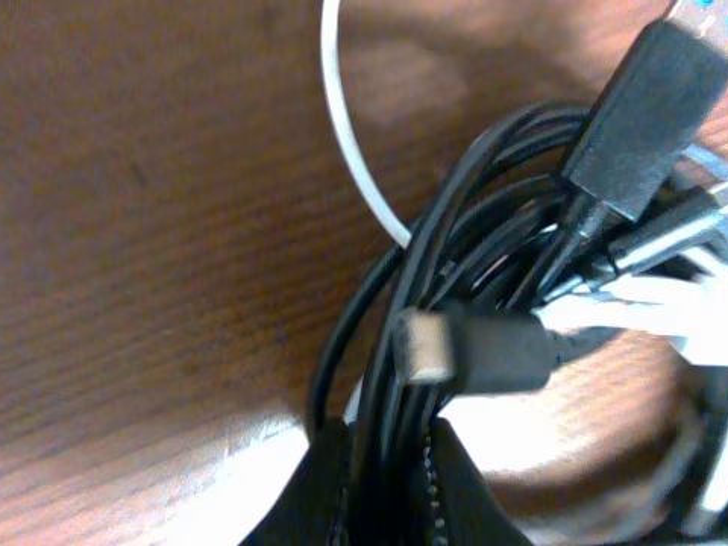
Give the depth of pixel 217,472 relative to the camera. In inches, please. 4.2 inches.
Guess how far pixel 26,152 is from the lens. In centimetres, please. 9.0 centimetres.
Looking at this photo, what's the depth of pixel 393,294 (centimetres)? 8.4 centimetres.
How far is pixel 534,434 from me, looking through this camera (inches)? 4.7 inches.
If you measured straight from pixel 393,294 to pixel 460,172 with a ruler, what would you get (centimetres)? 2.6 centimetres.
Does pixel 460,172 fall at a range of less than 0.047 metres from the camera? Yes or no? No.
